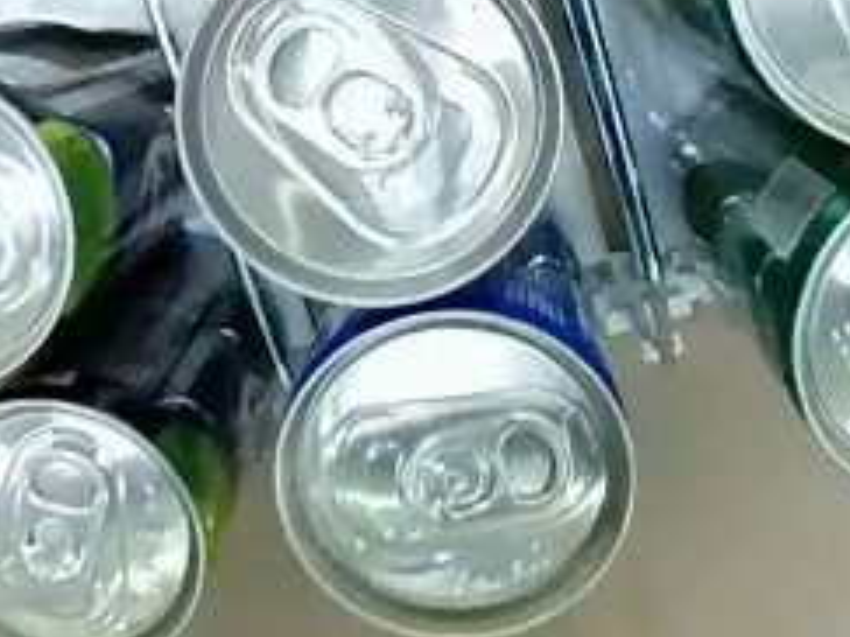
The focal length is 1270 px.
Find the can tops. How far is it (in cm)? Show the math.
Location: (365, 106)
Endpoints: (205, 198), (540, 31)
Size in the image = √((540 − 205)² + (198 − 31)²) = 374 px
Real size ≈ 5.0 cm
Depth = focal length × real size / size in the image = 1270 × 5.0 / 374 = 17.0 cm
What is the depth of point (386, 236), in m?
0.17
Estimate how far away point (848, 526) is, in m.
0.33
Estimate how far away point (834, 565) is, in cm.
33.8
